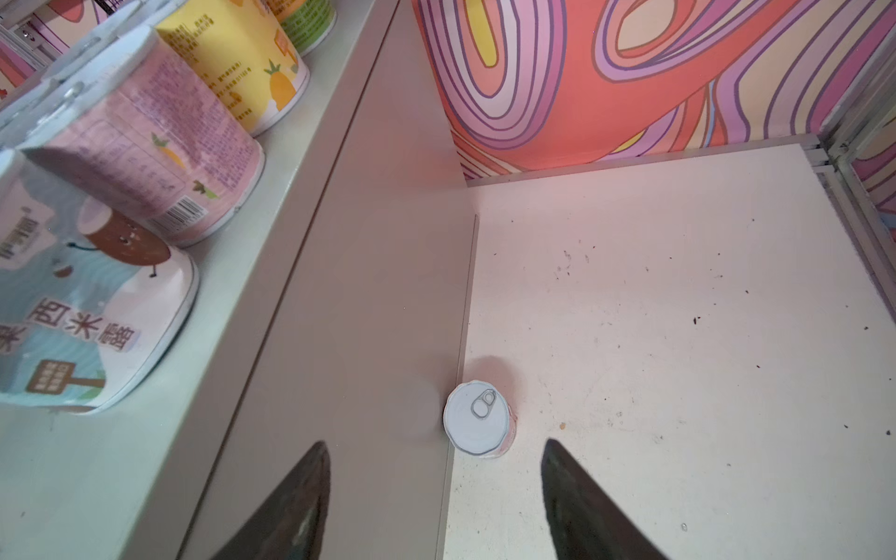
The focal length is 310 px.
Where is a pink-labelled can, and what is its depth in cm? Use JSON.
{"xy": [477, 418], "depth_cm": 35.0}
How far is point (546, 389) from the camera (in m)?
0.397
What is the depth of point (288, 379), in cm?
15.3
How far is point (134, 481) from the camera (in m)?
0.104
